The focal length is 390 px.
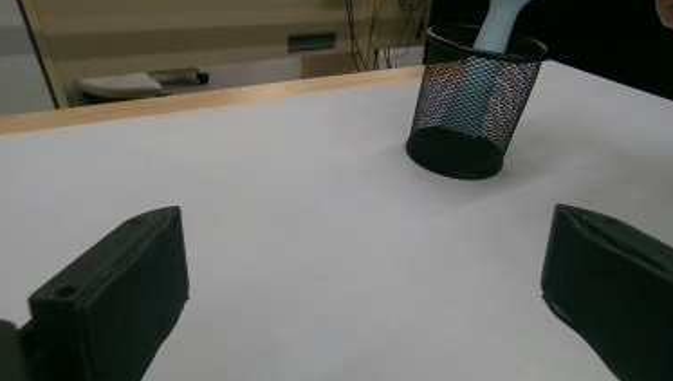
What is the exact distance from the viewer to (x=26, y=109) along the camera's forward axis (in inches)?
44.38

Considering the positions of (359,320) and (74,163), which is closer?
(359,320)

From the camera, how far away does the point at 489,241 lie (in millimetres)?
255

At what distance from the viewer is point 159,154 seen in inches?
12.13

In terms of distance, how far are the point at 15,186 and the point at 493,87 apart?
1.103 ft

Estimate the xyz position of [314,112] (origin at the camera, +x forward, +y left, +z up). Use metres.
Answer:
(0.399, 0.022, 0.079)

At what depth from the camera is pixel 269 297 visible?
201mm

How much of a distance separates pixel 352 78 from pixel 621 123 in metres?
0.323

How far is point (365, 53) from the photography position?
1.651m

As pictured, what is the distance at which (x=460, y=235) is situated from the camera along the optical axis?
0.257 metres

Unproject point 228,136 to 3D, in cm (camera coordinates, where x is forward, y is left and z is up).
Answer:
(34.3, 9.6, 4.8)

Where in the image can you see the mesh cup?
[473,105]

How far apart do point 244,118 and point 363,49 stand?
138.2 cm

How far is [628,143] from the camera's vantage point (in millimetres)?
399

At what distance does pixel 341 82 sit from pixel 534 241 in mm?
354

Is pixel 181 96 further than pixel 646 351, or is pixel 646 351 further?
pixel 181 96

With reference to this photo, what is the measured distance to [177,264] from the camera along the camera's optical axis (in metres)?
0.087

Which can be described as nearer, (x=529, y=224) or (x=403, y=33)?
(x=529, y=224)
